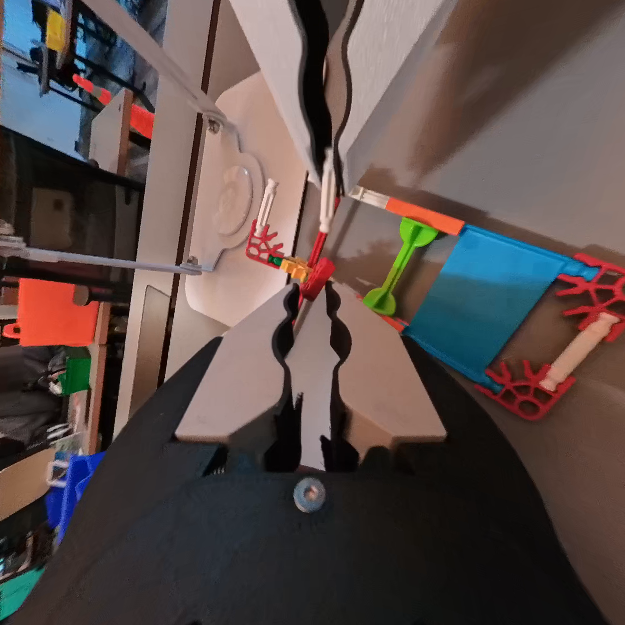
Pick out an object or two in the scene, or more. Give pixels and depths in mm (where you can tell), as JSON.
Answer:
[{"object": "bench", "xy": [507, 118], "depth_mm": 117}, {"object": "grey rod", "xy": [302, 316]}, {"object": "yellow connector", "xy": [296, 265], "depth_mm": 156}, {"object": "red corner connector", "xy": [262, 246]}, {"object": "red rod", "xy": [318, 245], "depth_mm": 143}, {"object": "blue panel", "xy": [487, 304], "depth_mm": 115}]

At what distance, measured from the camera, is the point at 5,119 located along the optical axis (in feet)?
11.85

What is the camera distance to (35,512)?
1.63m

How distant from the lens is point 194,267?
0.839ft

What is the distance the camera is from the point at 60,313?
4.113 feet

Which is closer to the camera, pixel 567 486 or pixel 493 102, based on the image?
pixel 567 486

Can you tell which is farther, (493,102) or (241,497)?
(493,102)

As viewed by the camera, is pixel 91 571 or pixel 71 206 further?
pixel 71 206

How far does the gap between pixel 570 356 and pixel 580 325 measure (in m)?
0.01

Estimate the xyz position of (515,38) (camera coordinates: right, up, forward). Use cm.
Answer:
(9.0, 12.1, 11.6)

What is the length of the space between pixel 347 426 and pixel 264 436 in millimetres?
22

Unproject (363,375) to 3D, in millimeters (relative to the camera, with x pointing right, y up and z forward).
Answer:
(15, -19, 79)

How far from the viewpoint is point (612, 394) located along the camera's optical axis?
0.309ft

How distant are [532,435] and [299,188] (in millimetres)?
195

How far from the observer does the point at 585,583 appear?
96 mm

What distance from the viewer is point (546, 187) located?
0.11 meters

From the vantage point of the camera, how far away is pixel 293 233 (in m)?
0.20

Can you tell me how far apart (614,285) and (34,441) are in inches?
109.10
